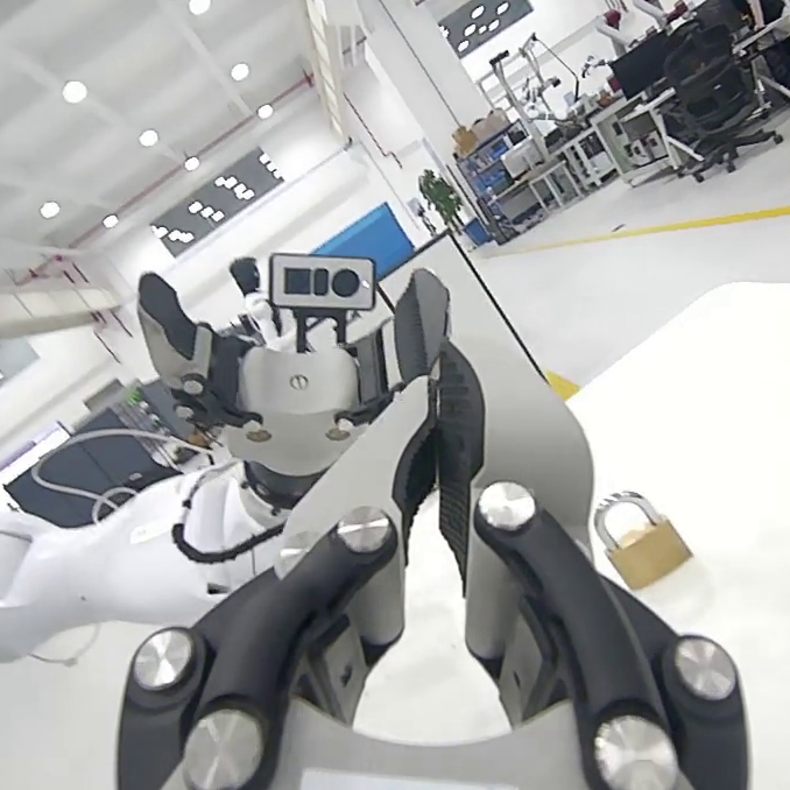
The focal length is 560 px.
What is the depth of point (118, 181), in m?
5.707
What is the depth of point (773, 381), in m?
0.427
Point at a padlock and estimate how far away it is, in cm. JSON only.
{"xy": [650, 550], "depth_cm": 33.6}
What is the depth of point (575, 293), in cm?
383.1
